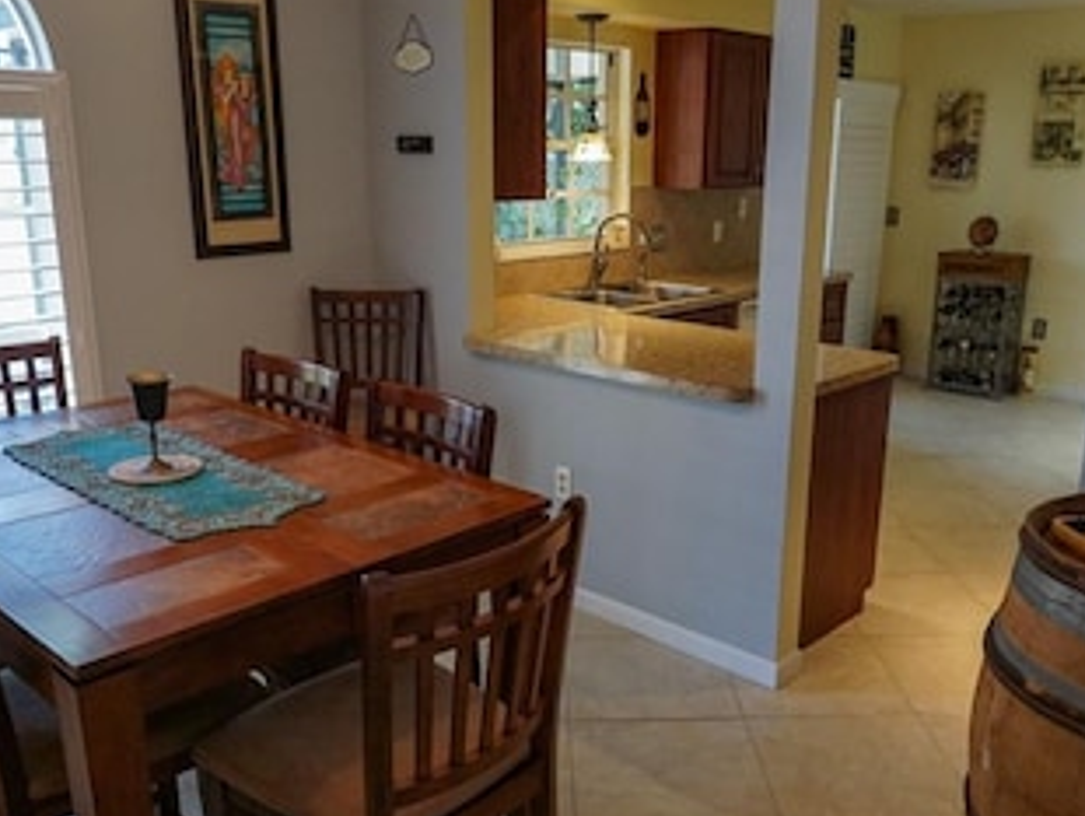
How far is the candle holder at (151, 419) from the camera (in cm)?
208.4
